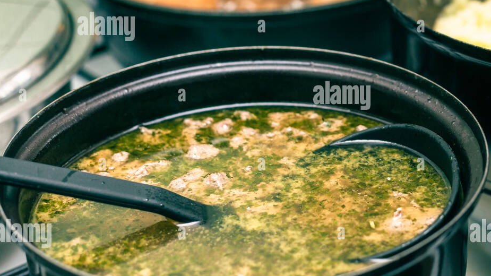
Question: please estimate depth for the pot rim at [215, 14]
A: 1044 millimetres
B: 647 millimetres
Answer: B

Question: Which is nearest the camera out of the point at [227, 78] and the point at [351, 42]?
A: the point at [227, 78]
B: the point at [351, 42]
Answer: A

Question: I'd like the distance from the camera to the green soup in pot.
A: 1984 millimetres
B: 525 millimetres
C: 1021 millimetres
Answer: B

Question: What's the z-distance of the point at [265, 248] from the camera?
A: 292 millimetres
B: 499 millimetres
Answer: B

Question: distance from camera to the point at [167, 72]?
A: 318 millimetres
B: 571 millimetres
Answer: B

Question: Estimate the distance that separates the pot rim at [215, 14] and the green soup in pot at [248, 203].
A: 283 millimetres
B: 163 millimetres
Answer: B

